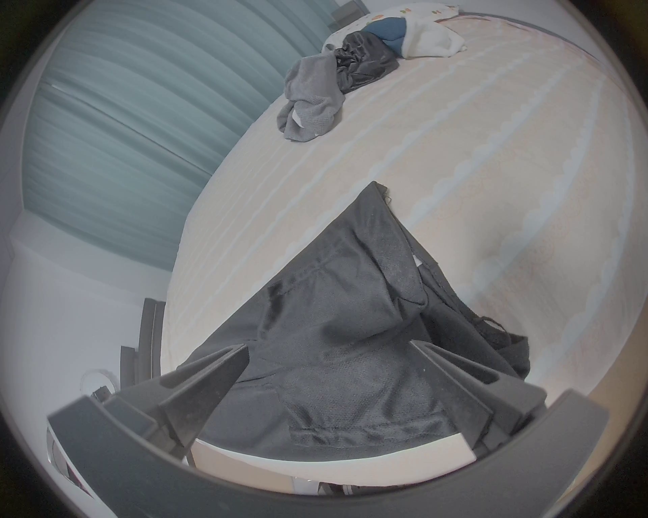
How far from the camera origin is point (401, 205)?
0.155 metres

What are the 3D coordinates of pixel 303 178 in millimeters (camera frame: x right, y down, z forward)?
(-32, -131, 268)

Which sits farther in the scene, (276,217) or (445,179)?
(276,217)

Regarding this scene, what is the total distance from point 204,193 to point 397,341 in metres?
1.319

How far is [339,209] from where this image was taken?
200 millimetres

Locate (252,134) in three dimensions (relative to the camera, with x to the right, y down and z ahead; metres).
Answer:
(-0.350, -0.619, 0.717)

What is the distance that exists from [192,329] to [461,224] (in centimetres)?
57.2

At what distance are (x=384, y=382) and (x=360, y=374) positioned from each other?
0.064ft

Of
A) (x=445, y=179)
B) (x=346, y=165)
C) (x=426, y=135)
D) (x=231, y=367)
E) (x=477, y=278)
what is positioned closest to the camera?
(x=231, y=367)

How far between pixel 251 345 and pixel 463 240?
0.864 ft

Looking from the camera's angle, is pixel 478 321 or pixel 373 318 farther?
pixel 373 318

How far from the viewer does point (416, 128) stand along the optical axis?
0.548 ft

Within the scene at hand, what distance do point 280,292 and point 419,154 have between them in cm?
22.4

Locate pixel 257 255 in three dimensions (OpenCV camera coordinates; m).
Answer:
(-0.109, -0.005, 0.277)

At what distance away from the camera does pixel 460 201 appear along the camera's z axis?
0.121m

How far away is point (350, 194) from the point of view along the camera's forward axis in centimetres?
19.8

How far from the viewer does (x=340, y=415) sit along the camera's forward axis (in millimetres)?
112

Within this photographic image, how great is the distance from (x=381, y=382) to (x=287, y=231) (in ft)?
0.696

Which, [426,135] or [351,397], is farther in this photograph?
[426,135]

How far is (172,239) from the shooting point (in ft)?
5.324

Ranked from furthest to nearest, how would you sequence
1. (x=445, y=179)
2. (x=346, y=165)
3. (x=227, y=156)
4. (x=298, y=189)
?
(x=227, y=156)
(x=298, y=189)
(x=346, y=165)
(x=445, y=179)

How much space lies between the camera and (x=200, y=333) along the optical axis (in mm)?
341

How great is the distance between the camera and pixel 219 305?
31.1cm
